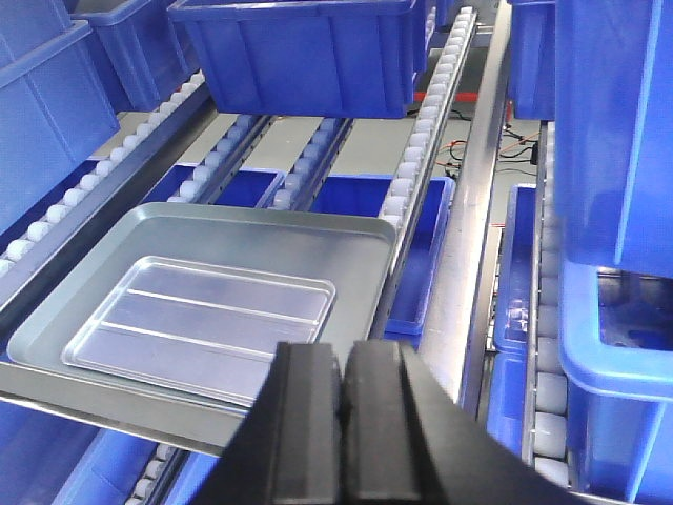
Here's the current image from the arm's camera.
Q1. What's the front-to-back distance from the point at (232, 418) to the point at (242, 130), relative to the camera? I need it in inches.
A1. Approximately 19.5 inches

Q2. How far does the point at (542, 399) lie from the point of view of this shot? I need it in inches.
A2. Approximately 16.2 inches

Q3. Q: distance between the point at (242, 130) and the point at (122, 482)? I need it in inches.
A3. Approximately 24.0 inches

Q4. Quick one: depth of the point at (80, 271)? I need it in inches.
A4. Approximately 24.5 inches

